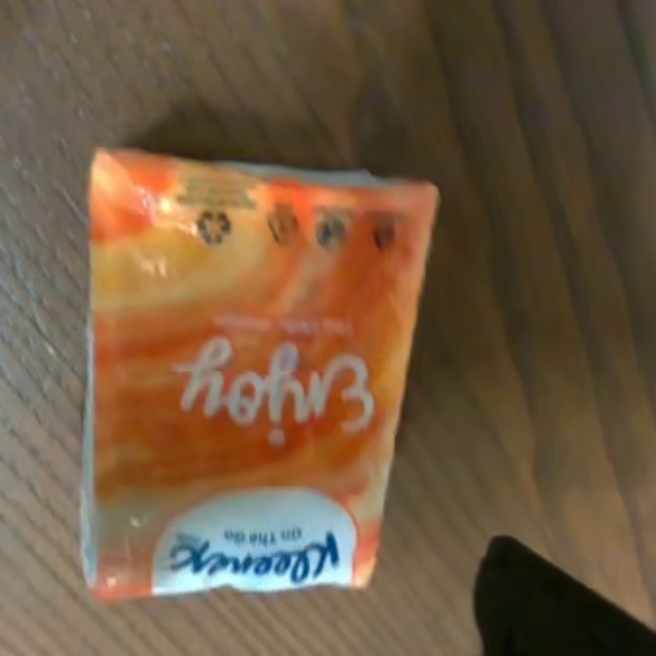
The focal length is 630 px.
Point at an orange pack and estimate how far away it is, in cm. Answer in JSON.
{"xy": [260, 260], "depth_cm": 9.0}
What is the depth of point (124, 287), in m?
0.089
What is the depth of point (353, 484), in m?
0.103
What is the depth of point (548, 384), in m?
0.144
